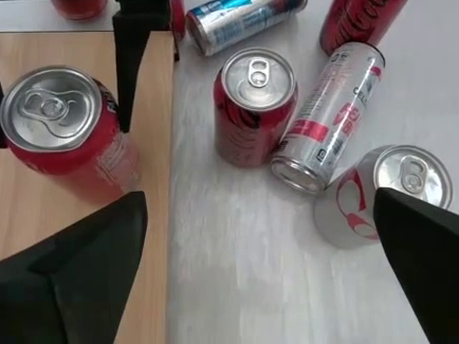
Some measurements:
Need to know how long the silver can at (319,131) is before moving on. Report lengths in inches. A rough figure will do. 6
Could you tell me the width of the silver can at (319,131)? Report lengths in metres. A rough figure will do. 0.05
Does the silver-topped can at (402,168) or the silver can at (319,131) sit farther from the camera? silver can
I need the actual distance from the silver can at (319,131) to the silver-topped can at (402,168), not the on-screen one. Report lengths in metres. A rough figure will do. 0.09
